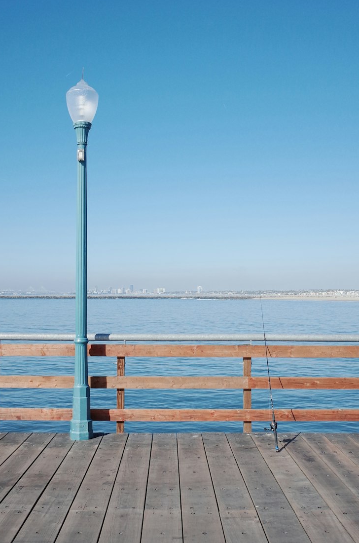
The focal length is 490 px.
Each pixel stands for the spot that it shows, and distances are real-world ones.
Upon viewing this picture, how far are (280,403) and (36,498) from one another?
32.2 ft

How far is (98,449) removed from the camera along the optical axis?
181 inches

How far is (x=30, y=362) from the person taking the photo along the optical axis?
64.0 feet

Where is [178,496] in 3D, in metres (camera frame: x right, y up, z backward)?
(-0.01, -1.57, -3.51)

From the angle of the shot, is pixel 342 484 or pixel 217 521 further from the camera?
pixel 342 484

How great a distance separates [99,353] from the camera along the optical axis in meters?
5.13

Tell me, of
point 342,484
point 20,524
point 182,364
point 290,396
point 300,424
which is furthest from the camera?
point 182,364

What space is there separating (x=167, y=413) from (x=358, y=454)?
5.96 feet

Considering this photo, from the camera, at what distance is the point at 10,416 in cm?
505

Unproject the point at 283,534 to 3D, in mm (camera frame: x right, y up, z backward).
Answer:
(610, -1535, -2957)

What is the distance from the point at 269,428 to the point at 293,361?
16032mm

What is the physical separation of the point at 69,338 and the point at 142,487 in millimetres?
1875

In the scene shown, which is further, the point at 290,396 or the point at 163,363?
the point at 163,363

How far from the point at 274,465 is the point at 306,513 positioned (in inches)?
36.4

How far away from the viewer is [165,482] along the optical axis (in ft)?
12.4

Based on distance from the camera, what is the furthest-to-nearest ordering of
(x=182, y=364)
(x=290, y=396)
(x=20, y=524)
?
(x=182, y=364) → (x=290, y=396) → (x=20, y=524)

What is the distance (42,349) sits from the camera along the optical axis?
5.18 m

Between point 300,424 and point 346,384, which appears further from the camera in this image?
point 300,424

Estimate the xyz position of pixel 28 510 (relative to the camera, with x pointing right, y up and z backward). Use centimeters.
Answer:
(-99, -155, -328)

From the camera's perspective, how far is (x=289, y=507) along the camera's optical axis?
3.35 meters

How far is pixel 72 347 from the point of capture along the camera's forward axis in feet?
17.2

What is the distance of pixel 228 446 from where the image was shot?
4.71 meters

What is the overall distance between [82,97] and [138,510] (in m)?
3.77
